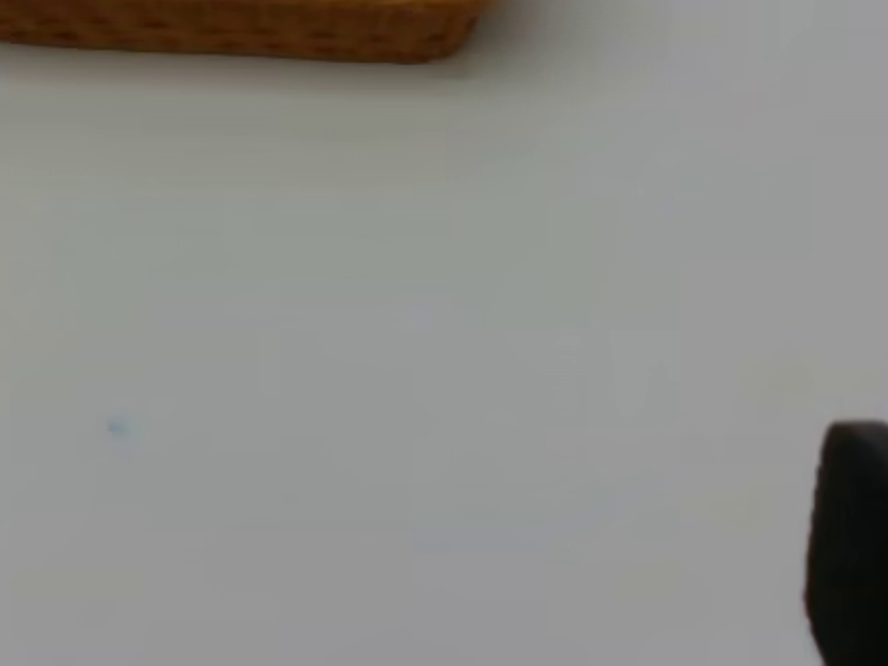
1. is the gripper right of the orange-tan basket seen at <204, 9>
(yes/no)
yes
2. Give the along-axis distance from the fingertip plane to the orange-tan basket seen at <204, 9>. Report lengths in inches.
About 16.3 in, forward only.
